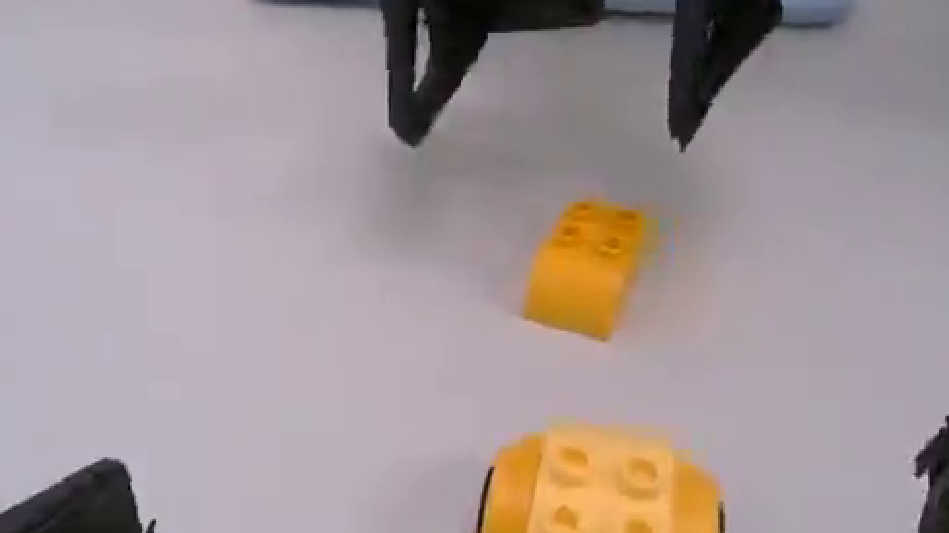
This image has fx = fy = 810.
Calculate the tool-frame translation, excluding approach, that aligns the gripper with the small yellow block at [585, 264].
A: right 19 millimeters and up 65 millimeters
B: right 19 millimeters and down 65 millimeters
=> B
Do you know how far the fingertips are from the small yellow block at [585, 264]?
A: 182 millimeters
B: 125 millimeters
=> A
